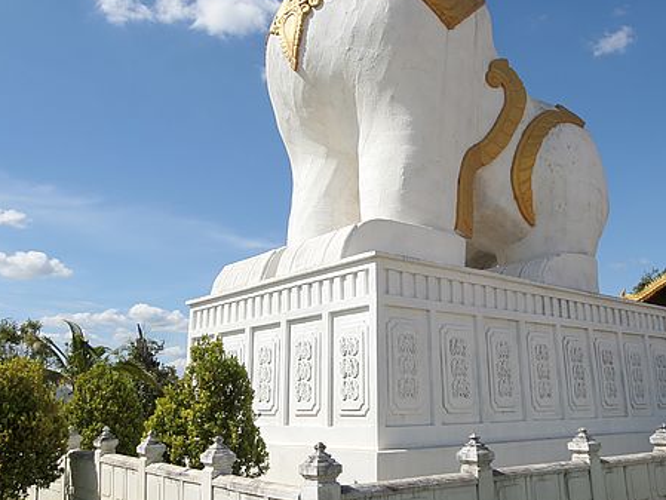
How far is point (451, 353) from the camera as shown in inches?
339

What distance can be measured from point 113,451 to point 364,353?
4.23 meters

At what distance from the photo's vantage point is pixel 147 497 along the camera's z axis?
8049mm

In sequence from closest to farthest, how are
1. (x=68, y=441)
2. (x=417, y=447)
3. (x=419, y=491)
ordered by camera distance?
(x=419, y=491) < (x=417, y=447) < (x=68, y=441)

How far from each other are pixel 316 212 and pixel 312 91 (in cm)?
163

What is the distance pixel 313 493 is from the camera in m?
5.42

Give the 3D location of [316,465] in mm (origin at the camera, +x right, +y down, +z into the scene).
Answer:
(-113, 1489, 5402)

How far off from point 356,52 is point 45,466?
6.81 m

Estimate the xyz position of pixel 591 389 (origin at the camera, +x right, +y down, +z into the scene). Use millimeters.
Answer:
(3551, 1889, 10513)

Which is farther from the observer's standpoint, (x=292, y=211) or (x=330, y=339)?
(x=292, y=211)

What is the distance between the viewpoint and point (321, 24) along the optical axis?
9380 millimetres

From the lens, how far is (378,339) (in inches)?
311

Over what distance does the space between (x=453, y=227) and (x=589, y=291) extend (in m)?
2.86

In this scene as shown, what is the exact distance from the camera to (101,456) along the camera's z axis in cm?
978

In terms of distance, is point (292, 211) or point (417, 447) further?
point (292, 211)

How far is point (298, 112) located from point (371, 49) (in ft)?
4.74

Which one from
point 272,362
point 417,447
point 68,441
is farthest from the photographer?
point 68,441

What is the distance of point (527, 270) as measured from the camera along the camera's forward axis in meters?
10.3

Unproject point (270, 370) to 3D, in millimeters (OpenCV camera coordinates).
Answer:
(-755, 1435, 9269)

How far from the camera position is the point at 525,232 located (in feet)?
34.7

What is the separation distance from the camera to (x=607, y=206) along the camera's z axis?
1126 cm

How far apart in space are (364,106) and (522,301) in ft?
10.6
